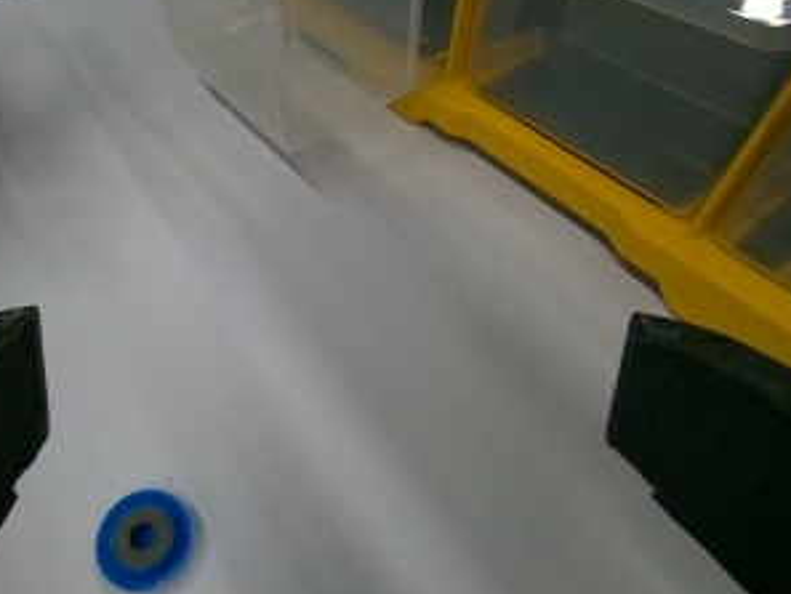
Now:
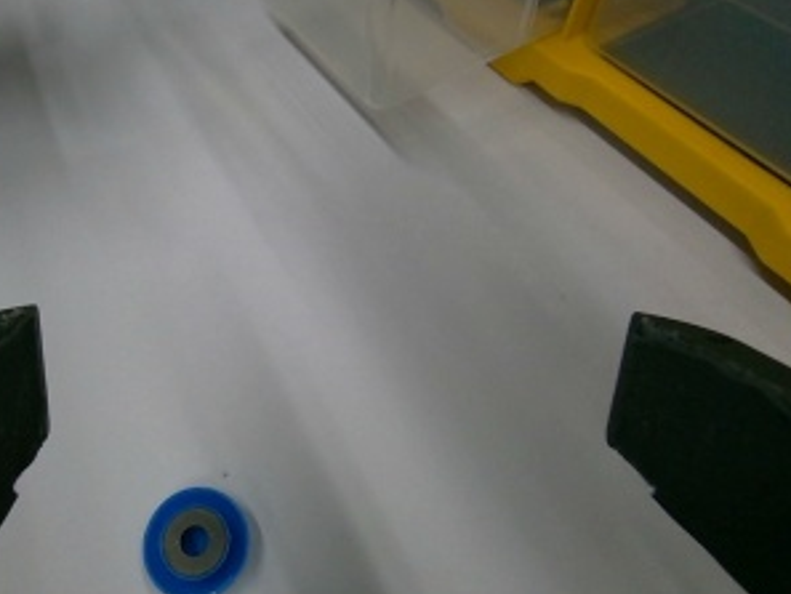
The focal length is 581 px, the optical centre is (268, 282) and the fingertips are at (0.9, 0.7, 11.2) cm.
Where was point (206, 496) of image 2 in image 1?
[154, 496]
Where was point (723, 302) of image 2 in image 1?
[593, 291]
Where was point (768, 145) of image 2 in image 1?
[612, 158]
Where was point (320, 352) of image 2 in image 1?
[255, 365]
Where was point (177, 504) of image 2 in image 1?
[126, 505]
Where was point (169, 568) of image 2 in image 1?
[119, 562]
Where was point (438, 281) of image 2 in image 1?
[355, 295]
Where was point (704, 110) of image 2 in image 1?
[563, 134]
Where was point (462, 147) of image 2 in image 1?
[371, 180]
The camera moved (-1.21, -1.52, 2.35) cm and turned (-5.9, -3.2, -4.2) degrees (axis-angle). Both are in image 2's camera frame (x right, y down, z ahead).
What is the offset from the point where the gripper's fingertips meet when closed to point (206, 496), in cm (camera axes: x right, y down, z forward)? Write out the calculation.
Match in image 1: (154, 496)
Lens distortion: small
With the camera's turn undone = (154, 496) rotated by (5.9, 3.2, 4.2) degrees = (178, 421)
Shift in y = 421 - 496 = -75 px
Pixels from centre = 421 - 282 = 139 px
Depth = (focal length × move down - pixels from centre × move ahead) / shift = (581 × (-1.52) - 139 × 2.35) / (-75) = (-883.12 - 326.65) / (-75) = -1209.77 / (-75) = 16.1 cm
Right of the camera = (x - centre x) × depth / focal length = (206 - 268) × 16.1 / 581 = -1.7 cm
Down from the camera = (y - centre y) × depth / focal length = (496 - 282) × 16.1 / 581 = 5.9 cm
From the fingertips = (right, down, depth) - fingertips = (-1.7, 5.9, 16.1) - (0.9, 0.7, 11.2) = (-2.6, 5.2, 4.9) cm
If I closed now, would that point be between the fingertips? no
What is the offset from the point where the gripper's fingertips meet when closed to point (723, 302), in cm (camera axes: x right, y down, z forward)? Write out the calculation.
Match in image 1: (593, 291)
Lens distortion: small
With the camera's turn undone = (593, 291) rotated by (5.9, 3.2, 4.2) degrees = (638, 256)
Shift in x = 638 - 723 = -85 px
Pixels from centre = 638 - 268 = 370 px
Depth = (focal length × move right - pixels from centre × move ahead) / shift = (581 × (-1.21) - 370 × 2.35) / (-85) = (-703.01 - 869.5) / (-85) = -1572.51 / (-85) = 18.5 cm
Right of the camera ≈ 14.7 cm
Down from the camera ≈ 0.7 cm
From the fingertips = (right, down, depth) - fingertips = (14.7, 0.7, 18.5) - (0.9, 0.7, 11.2) = (13.8, 0.0, 7.3) cm
If I closed now, would that point be between the fingertips? no
